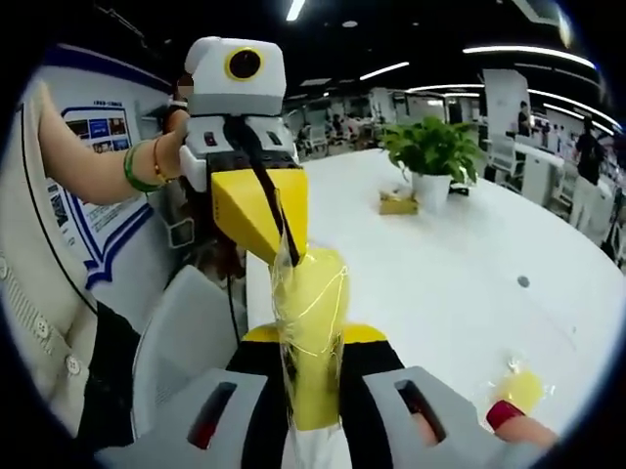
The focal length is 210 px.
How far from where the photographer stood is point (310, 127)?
5352 mm

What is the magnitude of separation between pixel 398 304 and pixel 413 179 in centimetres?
46.4

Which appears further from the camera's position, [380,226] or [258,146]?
[380,226]

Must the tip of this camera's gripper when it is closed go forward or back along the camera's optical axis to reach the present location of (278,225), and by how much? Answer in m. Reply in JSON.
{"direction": "back", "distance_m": 0.047}

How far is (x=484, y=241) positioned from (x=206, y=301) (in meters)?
0.706

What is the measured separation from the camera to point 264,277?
50.9 centimetres

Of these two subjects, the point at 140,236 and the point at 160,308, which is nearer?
the point at 160,308

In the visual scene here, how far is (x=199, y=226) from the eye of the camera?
1674 mm

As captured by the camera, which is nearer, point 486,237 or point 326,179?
point 486,237

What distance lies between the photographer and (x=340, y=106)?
16.209ft

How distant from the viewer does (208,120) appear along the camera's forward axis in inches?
4.80

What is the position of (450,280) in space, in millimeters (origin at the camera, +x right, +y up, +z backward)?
(297, -110, -374)

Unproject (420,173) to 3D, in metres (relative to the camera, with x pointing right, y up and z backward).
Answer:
(0.346, 0.189, -0.600)

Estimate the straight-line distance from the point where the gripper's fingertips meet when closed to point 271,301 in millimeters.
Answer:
340

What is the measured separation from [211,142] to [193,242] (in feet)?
6.410

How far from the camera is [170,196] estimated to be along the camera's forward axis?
1.499 m

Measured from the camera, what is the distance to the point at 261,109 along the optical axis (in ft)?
0.464

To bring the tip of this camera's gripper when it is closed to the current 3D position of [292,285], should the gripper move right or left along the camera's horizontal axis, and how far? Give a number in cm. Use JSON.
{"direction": "left", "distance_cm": 2.0}

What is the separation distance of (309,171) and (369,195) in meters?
0.674

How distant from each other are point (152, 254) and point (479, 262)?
2.297m

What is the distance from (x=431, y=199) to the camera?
622mm

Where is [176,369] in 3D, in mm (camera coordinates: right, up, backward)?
(-208, -210, -205)

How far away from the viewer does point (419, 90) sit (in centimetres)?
390.6

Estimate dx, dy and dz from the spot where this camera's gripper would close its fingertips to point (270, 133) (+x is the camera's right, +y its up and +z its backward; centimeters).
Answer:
(-4.3, 12.4, -0.5)

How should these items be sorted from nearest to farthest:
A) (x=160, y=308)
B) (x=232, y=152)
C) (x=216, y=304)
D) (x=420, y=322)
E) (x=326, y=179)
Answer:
(x=232, y=152), (x=160, y=308), (x=420, y=322), (x=216, y=304), (x=326, y=179)

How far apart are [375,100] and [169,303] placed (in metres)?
5.999

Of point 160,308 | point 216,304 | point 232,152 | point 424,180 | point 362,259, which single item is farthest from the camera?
point 424,180
